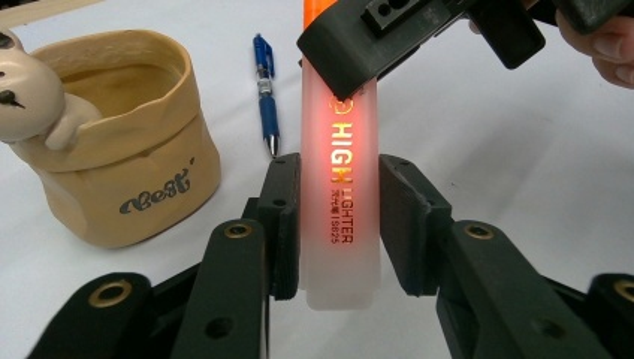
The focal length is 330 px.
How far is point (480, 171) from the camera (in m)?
0.22
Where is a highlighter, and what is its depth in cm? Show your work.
Location: (340, 202)
Opposite edges: (340, 100), (340, 307)
Size in the image = 307 − 100 = 207 px
Real size ≈ 5.9 cm
Depth = focal length × real size ÷ size in the image = 330 × 5.9 ÷ 207 = 9.4 cm
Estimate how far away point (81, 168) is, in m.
0.12
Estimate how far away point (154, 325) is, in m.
0.06
